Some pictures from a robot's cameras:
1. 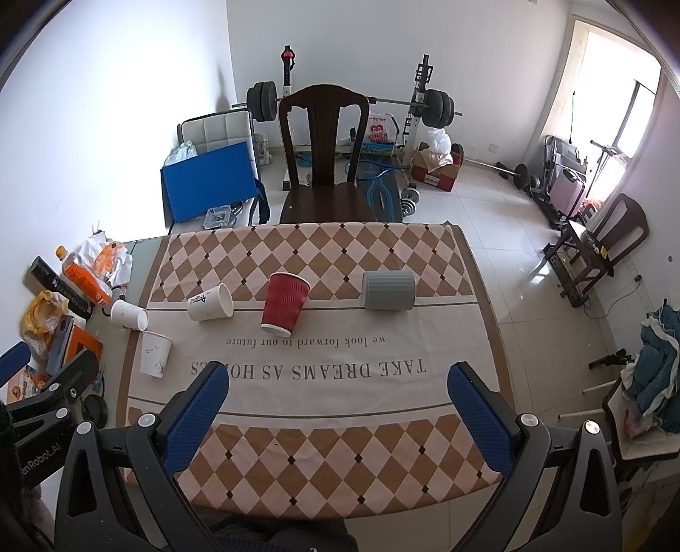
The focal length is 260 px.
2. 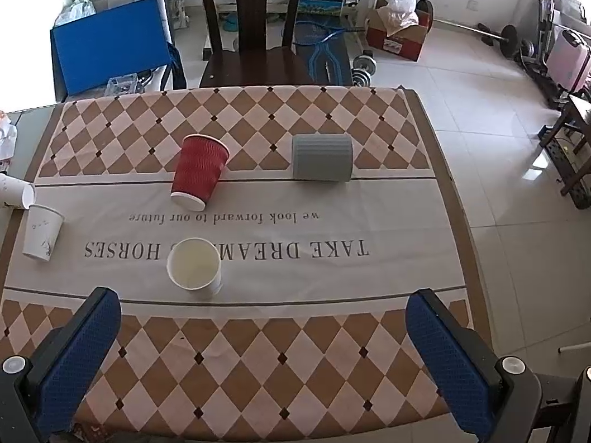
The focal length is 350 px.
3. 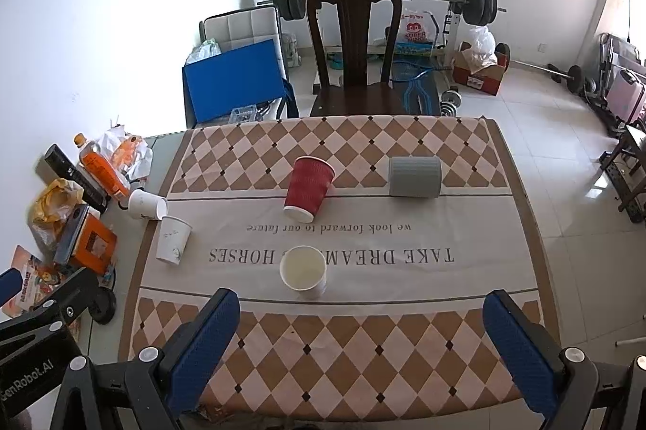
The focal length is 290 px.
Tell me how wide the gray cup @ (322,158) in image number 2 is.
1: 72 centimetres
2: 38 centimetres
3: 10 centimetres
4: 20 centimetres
3: 10 centimetres
